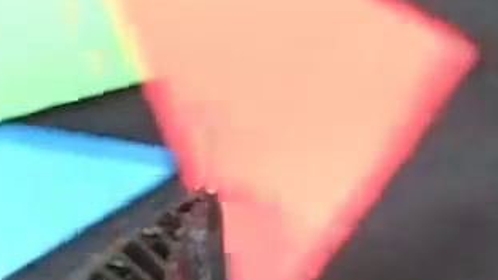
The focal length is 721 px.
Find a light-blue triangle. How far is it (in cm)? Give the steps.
Position in the image: (36, 197)
Opposite edges: (7, 125), (73, 237)
Size in the image = √((73 - 7)² + (237 - 125)²) = 130 px
Physical size ≈ 2.4 cm
Depth = focal length · physical size / size in the image = 721 · 2.4 / 130 = 13.3 cm
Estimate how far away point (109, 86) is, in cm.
12.6
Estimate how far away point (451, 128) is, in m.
0.140
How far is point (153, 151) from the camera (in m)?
0.137
